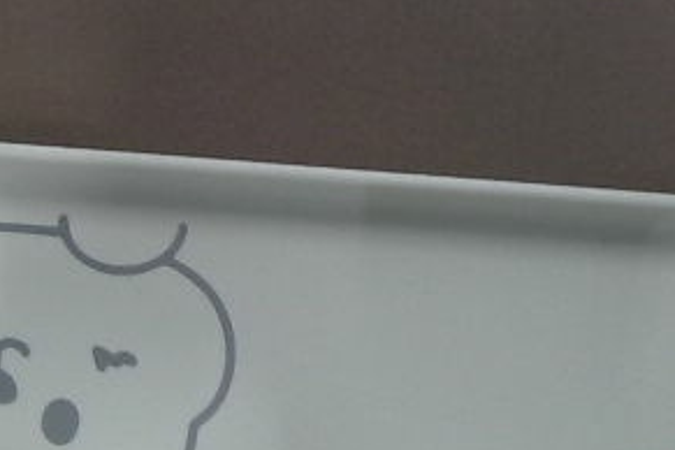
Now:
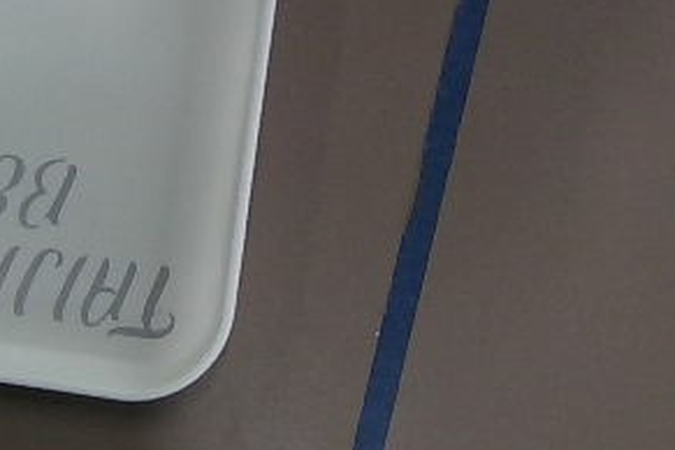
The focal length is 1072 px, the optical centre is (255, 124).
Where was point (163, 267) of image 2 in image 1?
out of view
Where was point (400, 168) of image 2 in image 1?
out of view
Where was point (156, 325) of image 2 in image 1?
out of view
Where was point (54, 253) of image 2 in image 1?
out of view
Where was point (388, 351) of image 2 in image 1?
out of view
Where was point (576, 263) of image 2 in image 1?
out of view
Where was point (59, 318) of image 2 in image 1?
out of view
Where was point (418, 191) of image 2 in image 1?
out of view
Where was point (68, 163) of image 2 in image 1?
out of view
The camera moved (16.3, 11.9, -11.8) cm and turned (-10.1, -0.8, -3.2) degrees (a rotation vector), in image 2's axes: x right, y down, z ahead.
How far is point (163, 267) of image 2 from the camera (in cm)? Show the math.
In image 1: out of view, so can't triangulate
Depth ≈ 35.5 cm
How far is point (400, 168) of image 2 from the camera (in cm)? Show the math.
In image 1: out of view, so can't triangulate
Depth ≈ 35.2 cm
